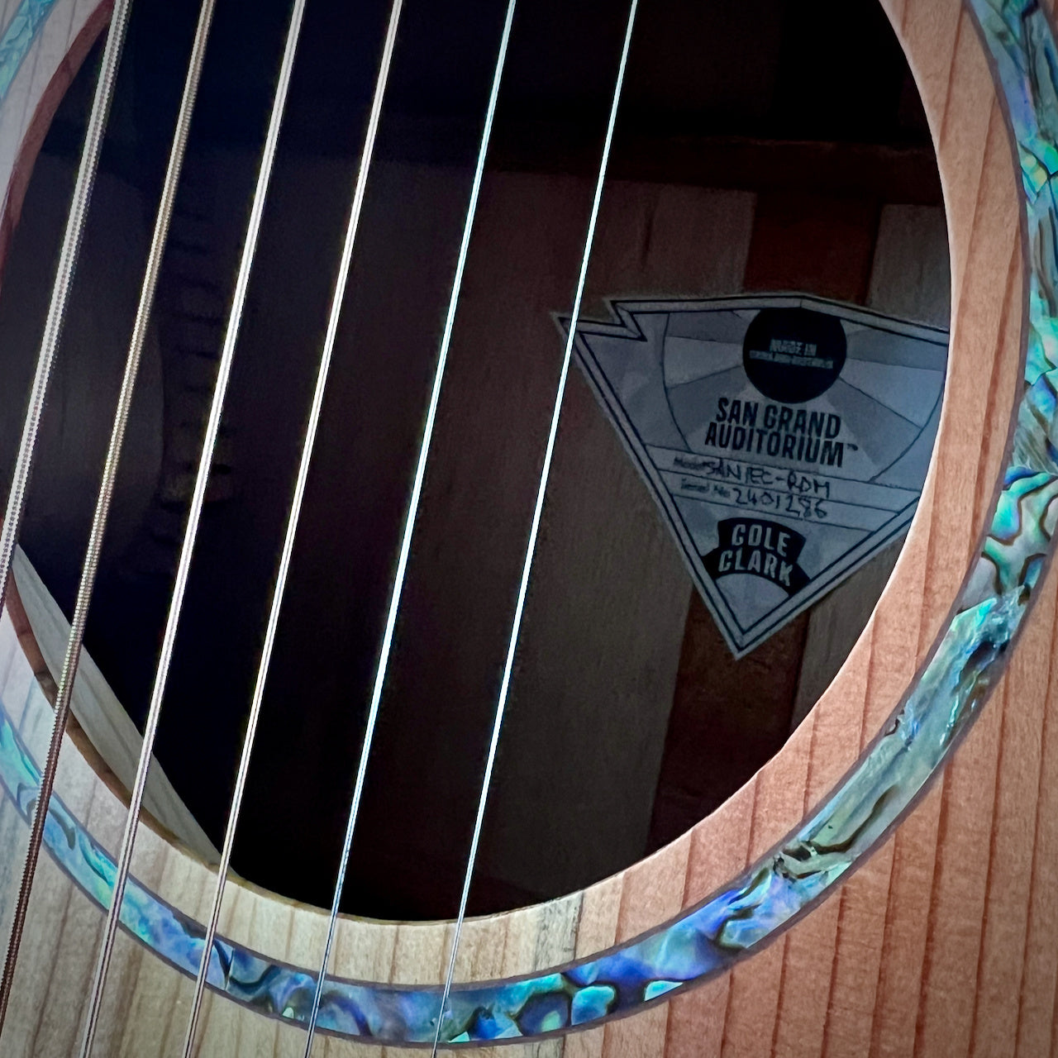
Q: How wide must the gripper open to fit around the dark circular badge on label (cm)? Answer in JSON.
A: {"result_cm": 1.7}
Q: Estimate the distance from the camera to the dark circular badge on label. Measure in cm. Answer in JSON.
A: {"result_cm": 31.4}
